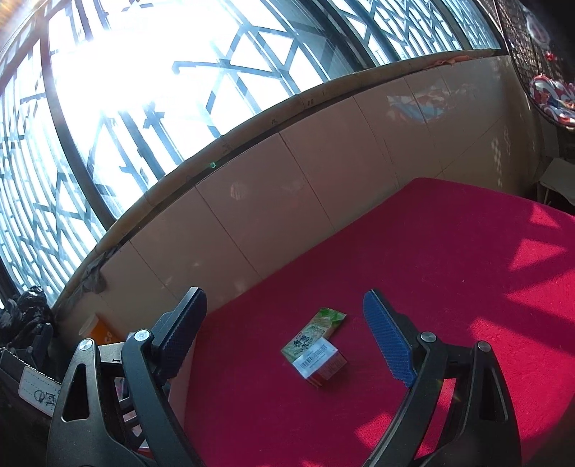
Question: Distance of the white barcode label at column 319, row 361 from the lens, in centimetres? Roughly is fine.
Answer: 21 cm.

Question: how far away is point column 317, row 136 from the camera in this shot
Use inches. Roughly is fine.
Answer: 17 in.

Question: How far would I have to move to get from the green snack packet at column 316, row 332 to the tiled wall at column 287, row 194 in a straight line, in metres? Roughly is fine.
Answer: 0.28 m.

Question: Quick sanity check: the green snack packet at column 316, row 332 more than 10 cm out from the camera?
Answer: Yes.

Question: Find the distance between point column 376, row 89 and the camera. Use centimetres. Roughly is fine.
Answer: 41 cm.

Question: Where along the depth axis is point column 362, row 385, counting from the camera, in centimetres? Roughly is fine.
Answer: 18 cm.

